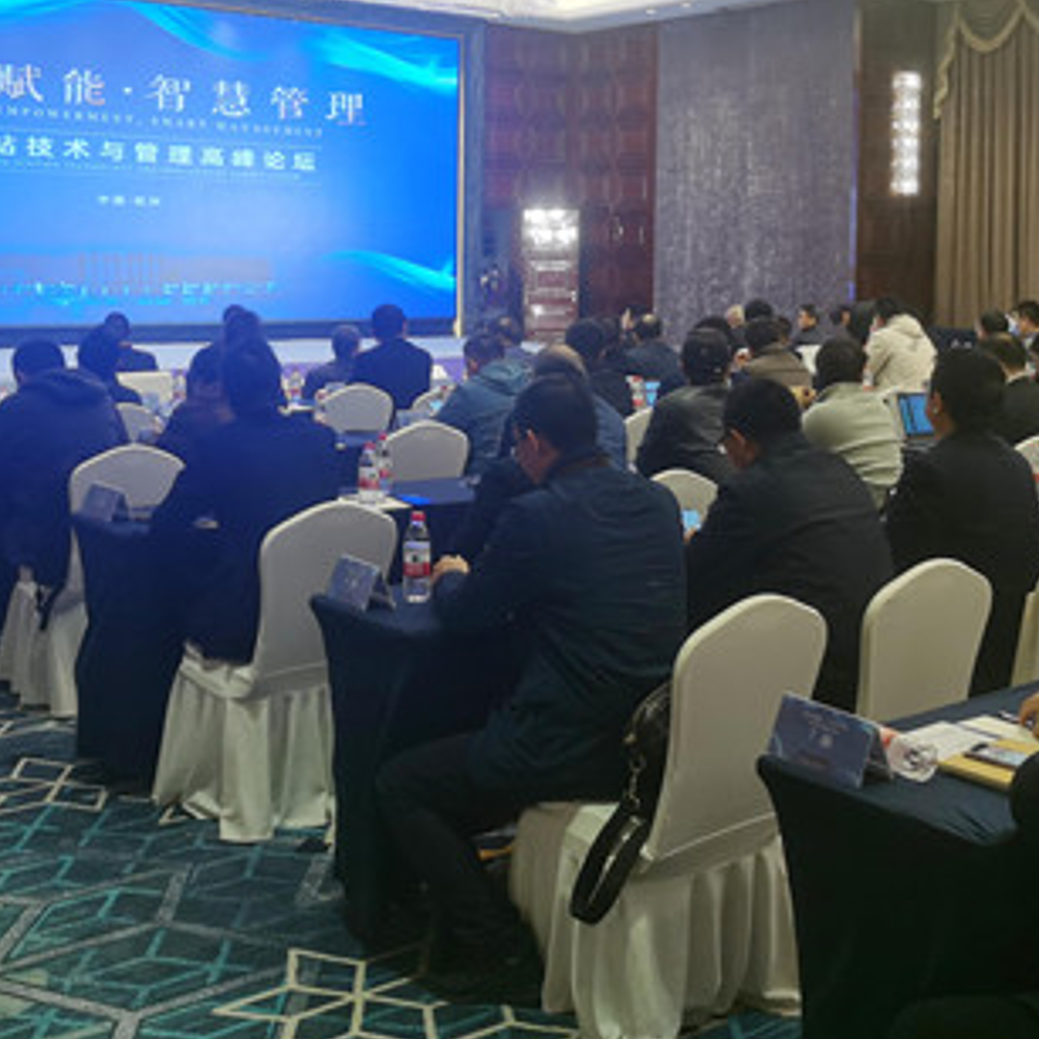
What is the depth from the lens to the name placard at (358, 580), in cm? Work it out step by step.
Edges: (324, 595), (391, 595)
Physical size parallel to the image plane ≈ 16.4 cm
Size in pixels = 391 - 324 = 67 px
Focal length ≈ 1580 px
Depth = focal length × physical size / size in pixels = 1580 × 16.4 / 67 = 386.7 cm
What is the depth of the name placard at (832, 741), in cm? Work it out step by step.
Edges: (772, 724), (881, 761)
Physical size parallel to the image plane ≈ 19.2 cm
Size in pixels = √((881 - 772)² + (761 - 724)²) = 115 px
Depth = focal length × physical size / size in pixels = 1580 × 19.2 / 115 = 263.8 cm
